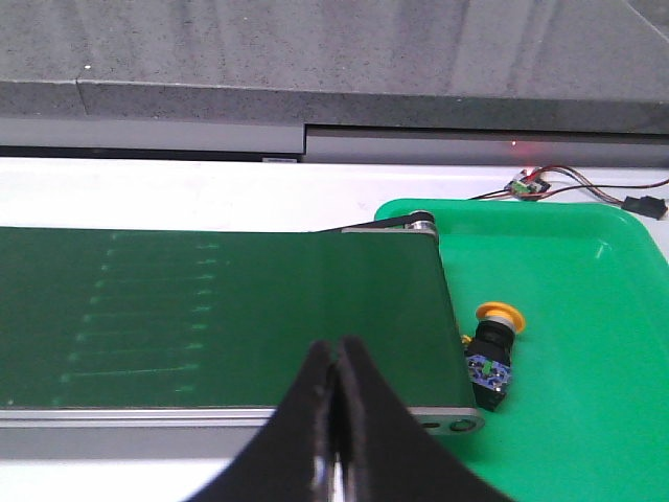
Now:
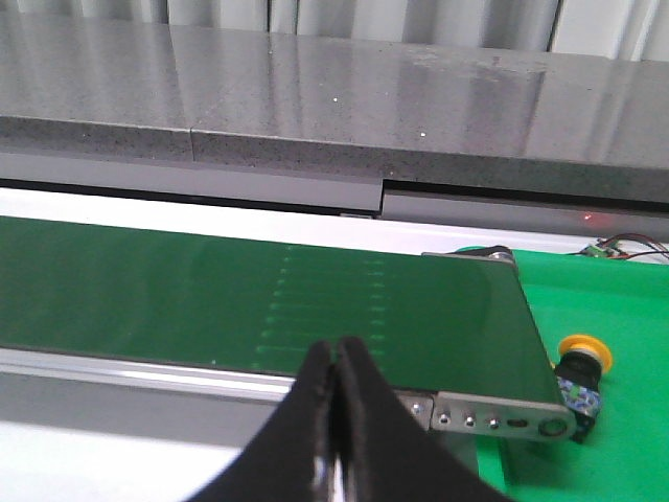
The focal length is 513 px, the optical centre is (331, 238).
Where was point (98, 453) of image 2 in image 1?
[24, 480]
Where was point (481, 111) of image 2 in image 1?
[408, 26]
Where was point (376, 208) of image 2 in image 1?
[301, 151]
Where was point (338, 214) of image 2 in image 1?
[260, 160]
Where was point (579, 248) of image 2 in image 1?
[504, 183]
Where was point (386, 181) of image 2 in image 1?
[307, 125]
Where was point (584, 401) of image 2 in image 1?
[496, 376]
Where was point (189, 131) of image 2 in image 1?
[75, 82]
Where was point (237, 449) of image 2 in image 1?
[166, 457]
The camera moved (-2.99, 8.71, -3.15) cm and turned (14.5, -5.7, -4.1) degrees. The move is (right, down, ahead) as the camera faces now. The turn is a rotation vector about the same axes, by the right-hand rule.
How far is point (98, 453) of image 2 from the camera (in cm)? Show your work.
Same point in image 1: (24, 480)
Lens distortion: small
Without the rotation = (24, 480) rotated by (-14.5, 5.7, 4.1) degrees = (25, 617)
Shift in y = 617 - 453 = 164 px
Pixels from centre = 617 - 238 = 379 px
Depth = (focal length * move down - pixels from centre * move ahead) / shift = (513 * 8.71 - 379 * (-3.15)) / 164 = (4468.23 - (-1193.85)) / 164 = 5662.08 / 164 = 34.5 cm
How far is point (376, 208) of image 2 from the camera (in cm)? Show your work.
Same point in image 1: (301, 151)
Lens distortion: small
Without the rotation = (301, 151) rotated by (-14.5, 5.7, 4.1) degrees = (354, 282)
Shift in y = 282 - 208 = 74 px
Pixels from centre = 282 - 238 = 44 px
Depth = (focal length * move down - pixels from centre * move ahead) / shift = (513 * 8.71 - 44 * (-3.15)) / 74 = (4468.23 - (-138.6)) / 74 = 4606.83 / 74 = 62.3 cm
